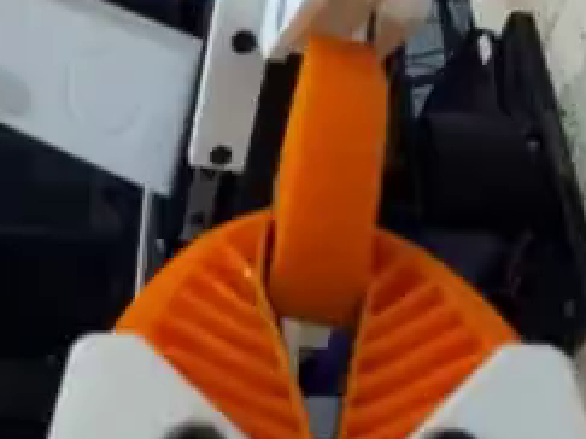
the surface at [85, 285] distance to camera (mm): 3476
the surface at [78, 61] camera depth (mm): 310
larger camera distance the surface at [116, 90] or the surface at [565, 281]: surface at [565, 281]
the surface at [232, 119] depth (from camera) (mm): 283
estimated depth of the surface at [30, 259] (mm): 3452
